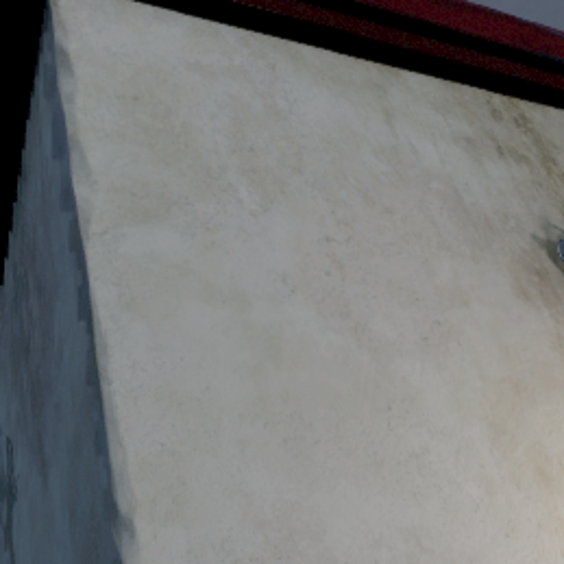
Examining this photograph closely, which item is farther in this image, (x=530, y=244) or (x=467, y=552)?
(x=530, y=244)

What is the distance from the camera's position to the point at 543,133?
2056mm

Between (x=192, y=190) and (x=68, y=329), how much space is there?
1.11 ft

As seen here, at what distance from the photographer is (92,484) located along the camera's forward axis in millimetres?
994

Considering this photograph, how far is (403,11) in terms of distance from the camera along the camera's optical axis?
6.34ft

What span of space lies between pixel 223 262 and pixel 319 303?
186mm

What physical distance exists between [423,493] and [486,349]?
15.4 inches

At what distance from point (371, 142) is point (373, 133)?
36 mm

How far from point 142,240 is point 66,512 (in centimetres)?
49

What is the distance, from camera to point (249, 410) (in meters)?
1.05

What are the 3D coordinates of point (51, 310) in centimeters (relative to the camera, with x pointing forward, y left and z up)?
(136, 46, -6)

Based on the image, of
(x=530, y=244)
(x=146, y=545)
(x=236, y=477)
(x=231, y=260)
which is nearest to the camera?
(x=146, y=545)

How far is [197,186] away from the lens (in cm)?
132

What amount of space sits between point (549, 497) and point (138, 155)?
3.11ft

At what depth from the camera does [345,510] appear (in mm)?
1003

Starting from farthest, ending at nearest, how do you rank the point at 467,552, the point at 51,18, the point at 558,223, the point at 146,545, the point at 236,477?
the point at 558,223 > the point at 51,18 > the point at 467,552 > the point at 236,477 > the point at 146,545

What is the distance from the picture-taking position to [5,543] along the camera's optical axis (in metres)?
1.91

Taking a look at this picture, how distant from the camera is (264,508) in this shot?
0.95m

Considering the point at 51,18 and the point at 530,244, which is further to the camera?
the point at 530,244

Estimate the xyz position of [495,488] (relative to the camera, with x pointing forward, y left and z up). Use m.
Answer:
(1.16, -0.36, -0.35)

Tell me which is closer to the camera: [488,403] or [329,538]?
[329,538]

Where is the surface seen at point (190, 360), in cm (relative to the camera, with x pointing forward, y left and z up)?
(106, 14, -12)

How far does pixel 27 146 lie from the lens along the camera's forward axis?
5.71 feet
